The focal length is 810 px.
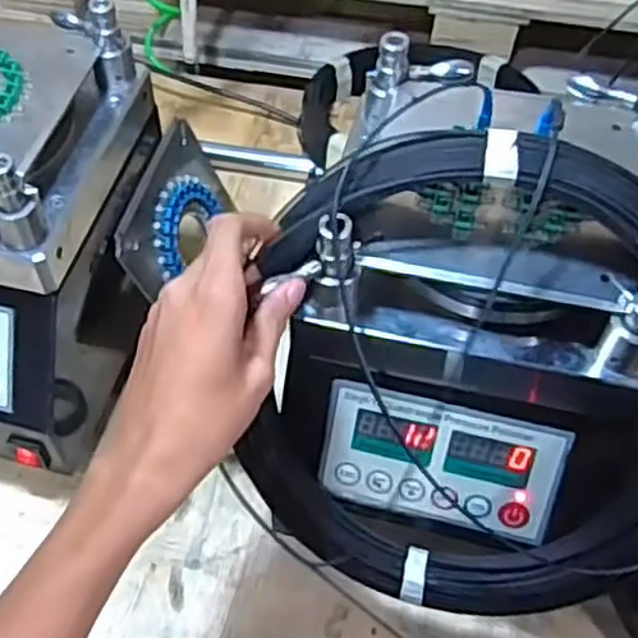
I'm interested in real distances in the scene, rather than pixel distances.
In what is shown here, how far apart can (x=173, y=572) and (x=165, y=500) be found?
11.19 inches

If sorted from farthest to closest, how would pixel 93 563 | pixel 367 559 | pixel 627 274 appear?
1. pixel 367 559
2. pixel 627 274
3. pixel 93 563

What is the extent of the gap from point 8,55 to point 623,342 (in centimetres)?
47.6

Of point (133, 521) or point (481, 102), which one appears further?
point (481, 102)

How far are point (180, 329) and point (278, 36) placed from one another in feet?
2.676

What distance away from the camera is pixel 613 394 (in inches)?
22.02

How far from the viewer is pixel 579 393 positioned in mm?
570

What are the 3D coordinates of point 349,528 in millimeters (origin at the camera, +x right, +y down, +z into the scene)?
(19, 142, 549)

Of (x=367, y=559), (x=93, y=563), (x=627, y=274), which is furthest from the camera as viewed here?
(x=367, y=559)

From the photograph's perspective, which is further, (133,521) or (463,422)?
(463,422)

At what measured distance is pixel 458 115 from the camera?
0.543 m

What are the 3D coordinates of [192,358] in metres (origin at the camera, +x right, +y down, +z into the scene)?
(-0.064, 0.020, 0.399)

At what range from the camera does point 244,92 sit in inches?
38.95

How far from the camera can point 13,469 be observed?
2.302ft

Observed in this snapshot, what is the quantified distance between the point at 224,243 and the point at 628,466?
310 millimetres

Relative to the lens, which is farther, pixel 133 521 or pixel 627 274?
pixel 627 274

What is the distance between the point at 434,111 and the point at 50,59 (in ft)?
0.947

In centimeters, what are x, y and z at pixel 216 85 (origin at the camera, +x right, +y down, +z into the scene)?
(-12.7, -28.4, 98.4)

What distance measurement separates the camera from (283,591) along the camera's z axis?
0.642 meters

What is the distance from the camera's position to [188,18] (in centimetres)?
96.8

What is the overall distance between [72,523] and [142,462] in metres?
0.049

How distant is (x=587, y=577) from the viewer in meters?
0.507

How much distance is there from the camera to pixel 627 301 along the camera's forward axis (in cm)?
46.8
